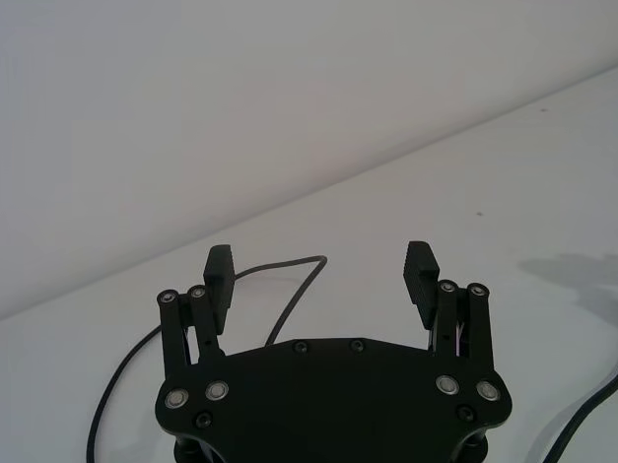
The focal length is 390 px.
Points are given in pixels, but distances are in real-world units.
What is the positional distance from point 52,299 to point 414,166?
51.5cm

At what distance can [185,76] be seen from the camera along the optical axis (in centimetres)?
44.6

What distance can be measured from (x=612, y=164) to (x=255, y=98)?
0.436 metres

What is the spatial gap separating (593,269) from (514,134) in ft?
1.051

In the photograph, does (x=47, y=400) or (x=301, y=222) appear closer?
(x=47, y=400)

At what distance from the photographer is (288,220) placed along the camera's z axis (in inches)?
20.85

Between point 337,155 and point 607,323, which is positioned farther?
point 337,155

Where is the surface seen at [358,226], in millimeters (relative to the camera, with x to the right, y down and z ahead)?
(61, -7, 483)

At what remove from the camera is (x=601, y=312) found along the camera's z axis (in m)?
0.285

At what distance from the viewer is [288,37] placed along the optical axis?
0.486 metres

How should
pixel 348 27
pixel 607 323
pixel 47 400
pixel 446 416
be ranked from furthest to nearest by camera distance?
pixel 348 27, pixel 47 400, pixel 607 323, pixel 446 416

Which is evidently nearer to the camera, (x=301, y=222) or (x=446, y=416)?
(x=446, y=416)

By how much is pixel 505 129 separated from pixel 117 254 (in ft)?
1.931

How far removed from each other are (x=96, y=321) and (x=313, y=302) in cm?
26.0

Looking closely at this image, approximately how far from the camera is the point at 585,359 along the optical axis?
0.852 ft

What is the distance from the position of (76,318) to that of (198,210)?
0.193 m

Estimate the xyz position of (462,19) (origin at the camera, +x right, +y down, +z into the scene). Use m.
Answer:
(0.231, -0.319, 0.579)

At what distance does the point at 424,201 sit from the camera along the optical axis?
1.586 feet

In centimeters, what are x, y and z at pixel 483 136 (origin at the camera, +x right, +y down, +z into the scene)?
(27.2, -14.8, 60.4)

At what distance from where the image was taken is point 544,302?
30.4 centimetres

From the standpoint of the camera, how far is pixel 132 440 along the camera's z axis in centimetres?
31.9

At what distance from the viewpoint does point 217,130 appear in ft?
1.587

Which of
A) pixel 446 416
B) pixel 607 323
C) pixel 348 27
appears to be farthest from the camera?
pixel 348 27
